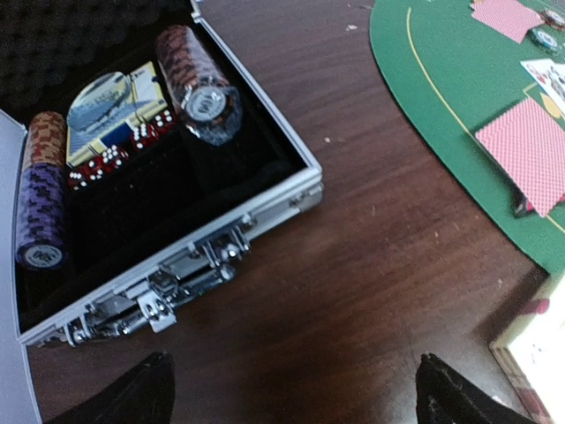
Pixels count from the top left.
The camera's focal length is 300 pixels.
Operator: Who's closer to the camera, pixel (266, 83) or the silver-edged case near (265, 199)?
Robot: silver-edged case near (265, 199)
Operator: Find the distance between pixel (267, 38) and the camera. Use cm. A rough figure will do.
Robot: 24
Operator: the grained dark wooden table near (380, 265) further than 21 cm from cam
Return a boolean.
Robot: false
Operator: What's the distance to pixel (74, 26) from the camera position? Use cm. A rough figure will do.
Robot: 17
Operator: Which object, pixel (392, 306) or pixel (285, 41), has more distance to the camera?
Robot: pixel (285, 41)
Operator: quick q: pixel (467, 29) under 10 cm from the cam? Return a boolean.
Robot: false
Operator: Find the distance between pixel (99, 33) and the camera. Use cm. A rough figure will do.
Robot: 19
